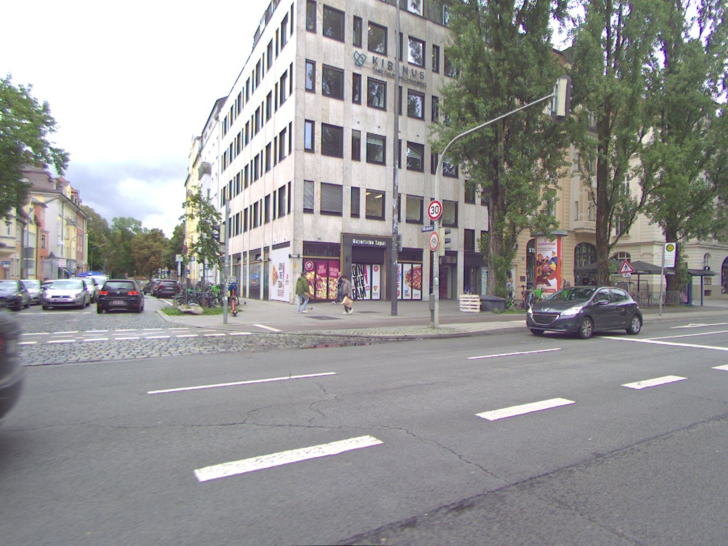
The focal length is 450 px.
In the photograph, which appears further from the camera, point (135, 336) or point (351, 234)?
point (351, 234)

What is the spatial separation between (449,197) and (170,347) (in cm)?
2484

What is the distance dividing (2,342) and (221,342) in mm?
7368

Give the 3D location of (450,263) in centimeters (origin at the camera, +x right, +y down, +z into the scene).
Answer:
(602, -63, 3170)

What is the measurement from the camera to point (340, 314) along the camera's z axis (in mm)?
17229

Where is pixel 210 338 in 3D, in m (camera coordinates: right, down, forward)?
(-3.69, 1.51, 10.60)

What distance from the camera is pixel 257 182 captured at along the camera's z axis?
1235 inches

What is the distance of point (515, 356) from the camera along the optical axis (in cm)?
887

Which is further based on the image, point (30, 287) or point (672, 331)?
point (672, 331)

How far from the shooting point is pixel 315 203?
25.6 m

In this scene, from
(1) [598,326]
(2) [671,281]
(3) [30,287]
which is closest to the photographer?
(3) [30,287]

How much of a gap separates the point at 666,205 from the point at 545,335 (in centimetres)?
2456

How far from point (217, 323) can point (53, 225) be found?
73.0 m

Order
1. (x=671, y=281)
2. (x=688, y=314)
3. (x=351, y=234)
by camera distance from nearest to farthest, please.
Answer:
(x=688, y=314)
(x=351, y=234)
(x=671, y=281)

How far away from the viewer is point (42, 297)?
3346 mm

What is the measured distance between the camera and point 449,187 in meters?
31.2

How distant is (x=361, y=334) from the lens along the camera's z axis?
1207 centimetres

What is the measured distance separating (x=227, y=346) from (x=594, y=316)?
1010 centimetres

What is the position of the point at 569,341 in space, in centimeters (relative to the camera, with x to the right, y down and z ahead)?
(518, 165, 1153)

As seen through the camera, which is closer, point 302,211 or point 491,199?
point 491,199

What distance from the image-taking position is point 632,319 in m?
14.2

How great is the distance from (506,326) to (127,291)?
15.3m

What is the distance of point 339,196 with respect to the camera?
26451 millimetres
